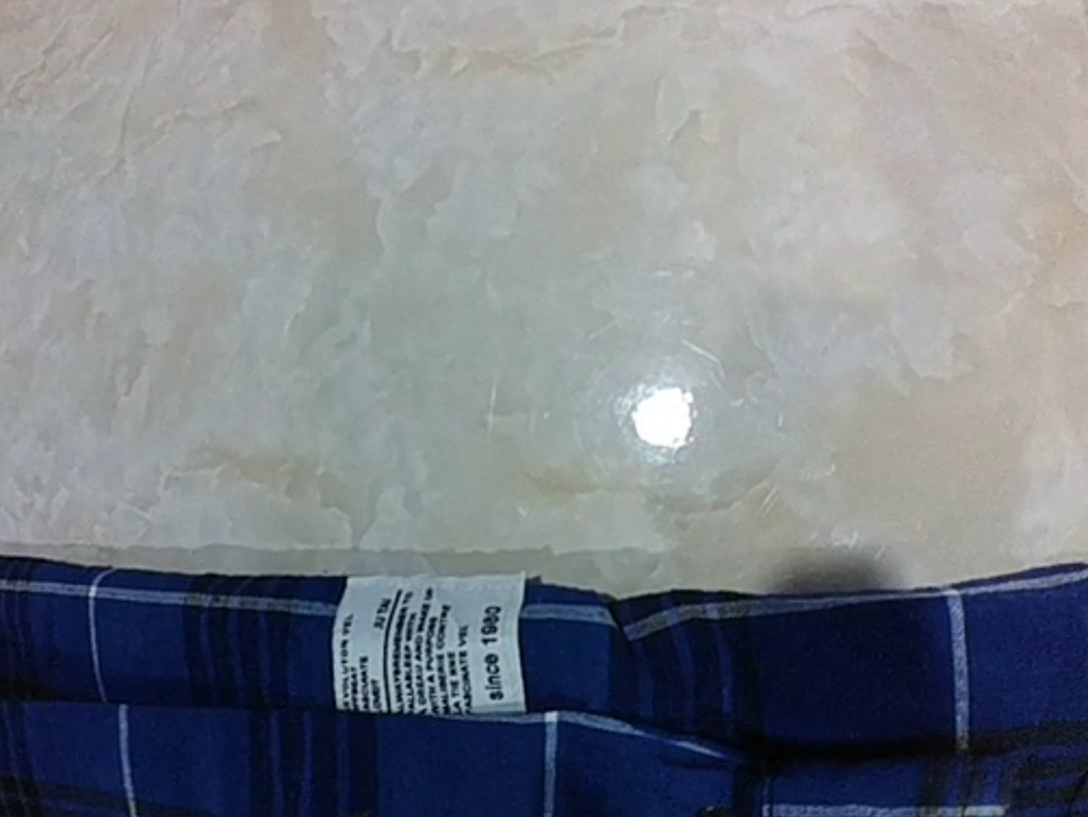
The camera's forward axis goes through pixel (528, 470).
Operator: Camera-frame coordinates of the white label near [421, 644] (x right, y down, z forward), in centimeters?
Robot: (-2.6, 4.2, 17.4)
